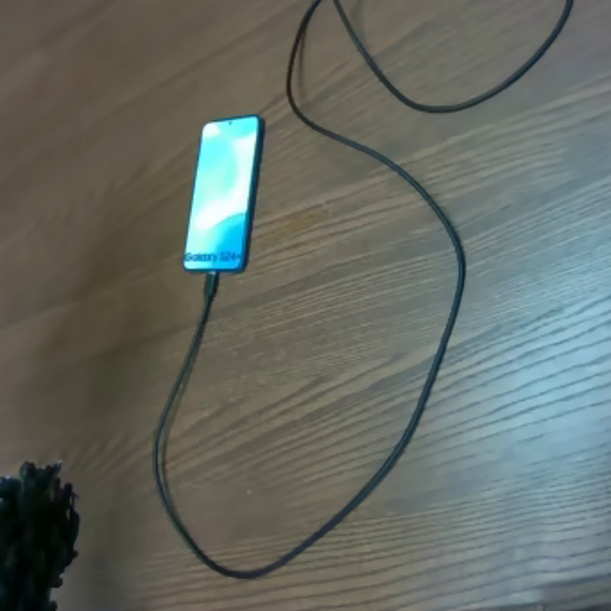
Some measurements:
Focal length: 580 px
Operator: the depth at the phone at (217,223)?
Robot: Approx. 572 mm
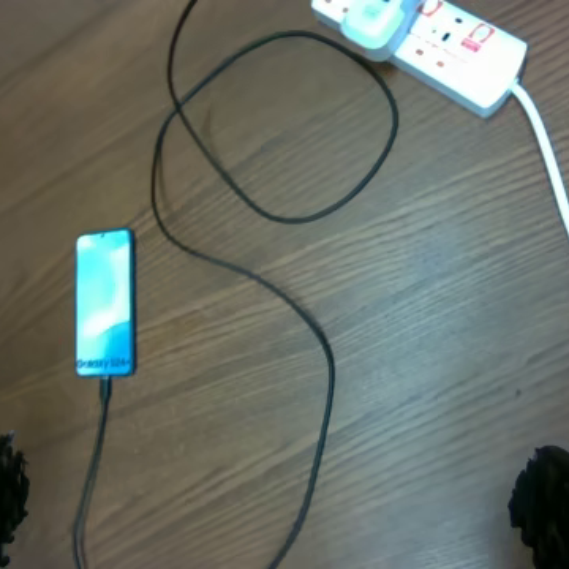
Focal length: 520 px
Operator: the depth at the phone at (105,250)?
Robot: Approx. 563 mm
